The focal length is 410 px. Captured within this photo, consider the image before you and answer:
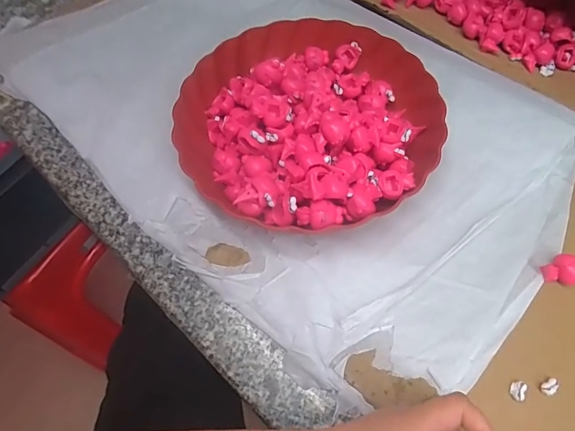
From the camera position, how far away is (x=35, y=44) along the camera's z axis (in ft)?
1.616

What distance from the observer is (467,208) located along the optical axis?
366mm

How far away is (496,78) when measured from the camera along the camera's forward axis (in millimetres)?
425

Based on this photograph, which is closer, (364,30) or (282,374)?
(282,374)

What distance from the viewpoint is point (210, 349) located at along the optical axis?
1.118ft

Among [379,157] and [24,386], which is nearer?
[379,157]

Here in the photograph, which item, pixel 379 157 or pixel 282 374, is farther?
pixel 379 157

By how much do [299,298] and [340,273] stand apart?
1.58 inches

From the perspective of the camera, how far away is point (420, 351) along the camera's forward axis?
1.027 ft

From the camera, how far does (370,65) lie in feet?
1.418

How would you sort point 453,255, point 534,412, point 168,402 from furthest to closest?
1. point 168,402
2. point 453,255
3. point 534,412

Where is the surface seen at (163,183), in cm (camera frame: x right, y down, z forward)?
(-11.4, -3.0, 40.4)

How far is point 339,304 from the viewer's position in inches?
13.06

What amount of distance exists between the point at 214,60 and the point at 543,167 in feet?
1.115

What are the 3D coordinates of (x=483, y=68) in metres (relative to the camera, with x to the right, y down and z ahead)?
(0.219, -0.163, 0.436)

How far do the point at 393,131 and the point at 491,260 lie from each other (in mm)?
144

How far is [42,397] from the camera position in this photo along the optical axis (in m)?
0.773

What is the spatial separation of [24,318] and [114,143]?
1.389 feet

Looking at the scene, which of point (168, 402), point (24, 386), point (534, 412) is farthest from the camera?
point (24, 386)

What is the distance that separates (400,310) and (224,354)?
145 mm

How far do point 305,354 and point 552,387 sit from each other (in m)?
0.188

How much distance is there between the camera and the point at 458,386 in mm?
300

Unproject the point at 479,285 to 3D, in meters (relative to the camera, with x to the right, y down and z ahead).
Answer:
(0.163, 0.060, 0.334)
